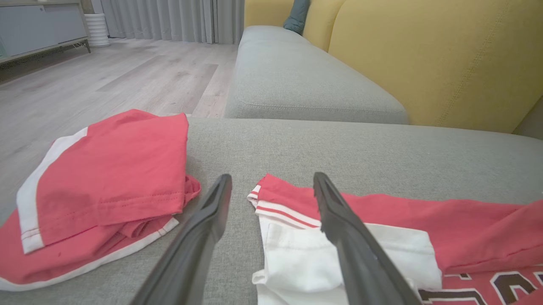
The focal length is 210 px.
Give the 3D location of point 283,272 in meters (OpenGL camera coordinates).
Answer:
(0.009, -0.079, -0.145)

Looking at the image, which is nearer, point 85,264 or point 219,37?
point 85,264

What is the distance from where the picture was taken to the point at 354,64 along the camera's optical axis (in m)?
1.070

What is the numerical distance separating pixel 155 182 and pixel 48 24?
2.780m

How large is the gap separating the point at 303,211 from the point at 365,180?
111mm

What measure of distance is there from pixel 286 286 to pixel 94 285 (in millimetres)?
150

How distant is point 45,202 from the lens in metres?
0.166

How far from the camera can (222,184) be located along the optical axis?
0.310ft

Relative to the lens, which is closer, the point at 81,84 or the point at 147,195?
the point at 147,195

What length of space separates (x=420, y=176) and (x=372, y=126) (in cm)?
16.4

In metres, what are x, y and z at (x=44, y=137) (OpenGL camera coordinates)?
(-1.082, 0.117, -0.936)

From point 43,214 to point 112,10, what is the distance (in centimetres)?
422.3

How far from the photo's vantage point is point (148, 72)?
1.817 m

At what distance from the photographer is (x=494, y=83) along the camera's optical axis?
0.507m

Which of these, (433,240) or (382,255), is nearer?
(382,255)

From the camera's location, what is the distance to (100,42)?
2.521 metres

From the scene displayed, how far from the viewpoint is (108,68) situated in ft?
6.008

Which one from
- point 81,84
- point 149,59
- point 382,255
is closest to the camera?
point 382,255

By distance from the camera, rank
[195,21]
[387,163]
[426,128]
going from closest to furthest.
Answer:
[387,163]
[426,128]
[195,21]

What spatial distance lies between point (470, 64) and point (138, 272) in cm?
78.7

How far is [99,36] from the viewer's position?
2482mm

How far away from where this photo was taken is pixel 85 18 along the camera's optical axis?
2.170 meters

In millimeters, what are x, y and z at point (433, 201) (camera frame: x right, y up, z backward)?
(183, -45, -228)
